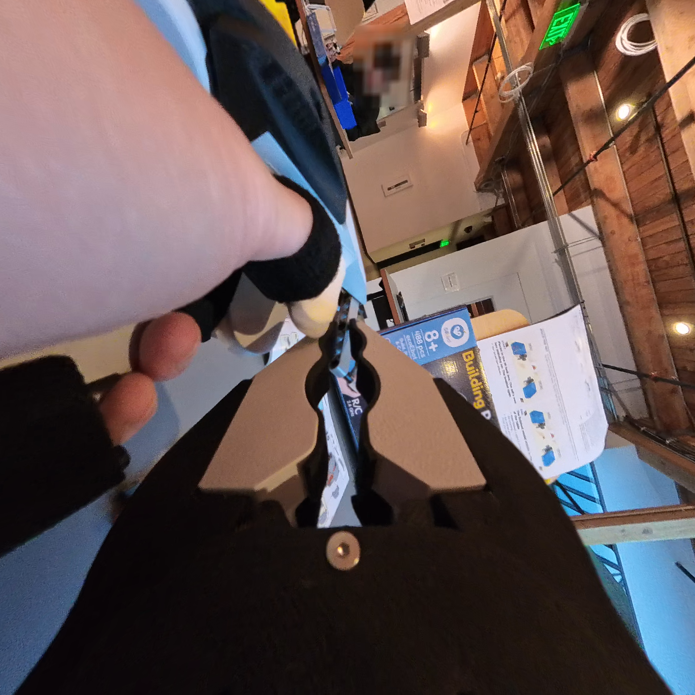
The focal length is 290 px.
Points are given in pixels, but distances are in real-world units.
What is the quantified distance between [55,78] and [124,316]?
0.081 ft

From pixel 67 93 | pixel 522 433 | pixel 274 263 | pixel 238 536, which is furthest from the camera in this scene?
pixel 522 433

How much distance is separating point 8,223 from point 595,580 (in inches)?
3.59

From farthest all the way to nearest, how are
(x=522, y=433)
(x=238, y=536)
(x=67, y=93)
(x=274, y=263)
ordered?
1. (x=522, y=433)
2. (x=274, y=263)
3. (x=238, y=536)
4. (x=67, y=93)

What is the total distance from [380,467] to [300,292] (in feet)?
0.179

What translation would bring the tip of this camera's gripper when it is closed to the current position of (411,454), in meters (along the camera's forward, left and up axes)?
(-0.082, -0.017, -0.039)

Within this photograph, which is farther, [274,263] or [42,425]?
[274,263]

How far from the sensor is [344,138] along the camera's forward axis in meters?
2.139

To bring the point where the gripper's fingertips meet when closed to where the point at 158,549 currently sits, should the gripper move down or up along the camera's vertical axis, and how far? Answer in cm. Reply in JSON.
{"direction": "down", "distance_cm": 5.1}

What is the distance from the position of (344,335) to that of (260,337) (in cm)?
4.1

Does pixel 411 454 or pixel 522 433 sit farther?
pixel 522 433

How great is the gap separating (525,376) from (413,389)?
543 mm

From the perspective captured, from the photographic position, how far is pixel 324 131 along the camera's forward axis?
0.086m

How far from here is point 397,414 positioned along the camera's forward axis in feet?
0.270

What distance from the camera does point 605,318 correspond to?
3970 millimetres

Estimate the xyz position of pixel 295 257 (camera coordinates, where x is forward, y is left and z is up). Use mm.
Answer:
(77, 14, 24)

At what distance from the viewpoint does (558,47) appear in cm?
326.1

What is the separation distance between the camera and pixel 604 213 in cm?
341.4

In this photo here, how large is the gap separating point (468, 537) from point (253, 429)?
0.055 m

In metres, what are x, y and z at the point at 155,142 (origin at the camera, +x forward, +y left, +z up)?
(0.034, 0.022, 0.024)

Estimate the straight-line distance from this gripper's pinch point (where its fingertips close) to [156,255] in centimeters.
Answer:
11.8

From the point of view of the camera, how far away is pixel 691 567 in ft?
11.388

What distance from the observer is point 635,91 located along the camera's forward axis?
9.529 feet

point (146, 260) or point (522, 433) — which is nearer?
point (146, 260)

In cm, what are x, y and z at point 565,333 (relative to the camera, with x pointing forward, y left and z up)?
(54.9, -41.0, 2.7)

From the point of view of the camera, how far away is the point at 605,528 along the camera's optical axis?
2541 millimetres

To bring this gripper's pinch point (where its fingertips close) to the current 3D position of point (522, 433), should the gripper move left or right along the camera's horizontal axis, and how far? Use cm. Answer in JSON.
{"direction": "right", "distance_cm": 32.5}
